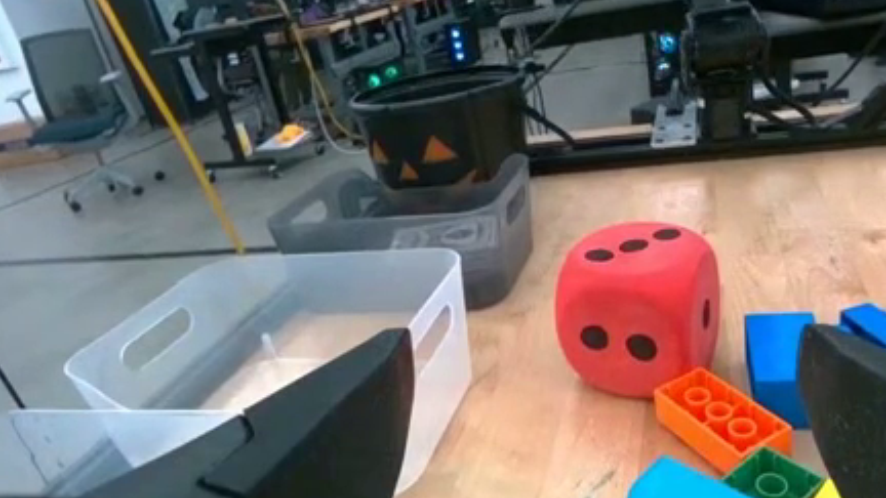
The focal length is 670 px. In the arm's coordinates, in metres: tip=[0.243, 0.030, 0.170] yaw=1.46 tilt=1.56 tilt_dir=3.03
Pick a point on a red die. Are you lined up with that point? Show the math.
Red die: pixel (640, 277)
Where the gripper would land if it went straight down: below the image
Error right in the image ≈ 0.028 m
Error up in the image ≈ 0.226 m
Image right, in the arm's axes = (cos(yaw), sin(yaw)) = (cos(1.46), sin(1.46)) = (0.111, 0.994)
Image up, in the arm's axes = (-sin(yaw), cos(yaw)) = (-0.994, 0.111)
Move = error right × image right + error up × image up = 0.028 × (0.111, 0.994) + 0.226 × (-0.994, 0.111) = (-0.222, 0.053) m
New position = tip + move = (0.243, 0.030) + (-0.222, 0.053) = (0.021, 0.083) m
Distance to move = √((-0.222)² + 0.053²) = 0.228 m
Lined up (within 0.02 m)? 0.228 ≥ 0.02, so no
